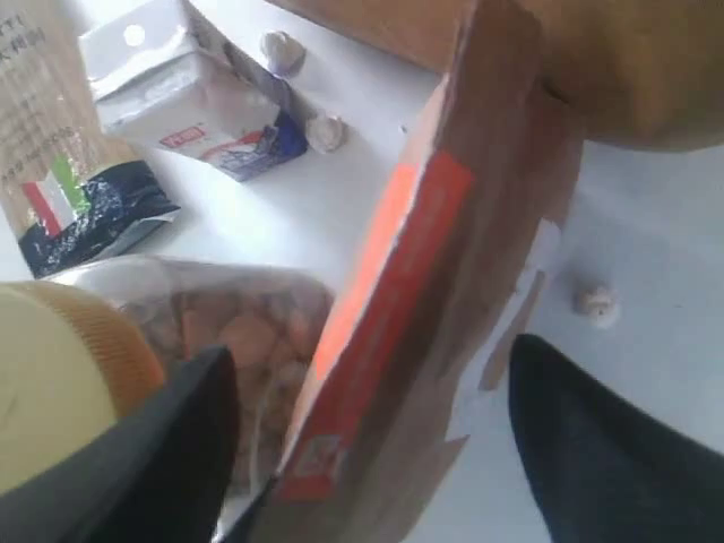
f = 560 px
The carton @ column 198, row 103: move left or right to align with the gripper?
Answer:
right
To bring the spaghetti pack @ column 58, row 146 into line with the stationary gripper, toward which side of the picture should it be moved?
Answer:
right
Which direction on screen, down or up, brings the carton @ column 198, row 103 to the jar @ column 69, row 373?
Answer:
down
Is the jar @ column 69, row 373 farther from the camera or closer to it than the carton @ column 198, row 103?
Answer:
closer
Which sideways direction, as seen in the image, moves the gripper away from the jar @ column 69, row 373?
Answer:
right
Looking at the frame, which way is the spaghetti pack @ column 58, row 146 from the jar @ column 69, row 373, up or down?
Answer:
up
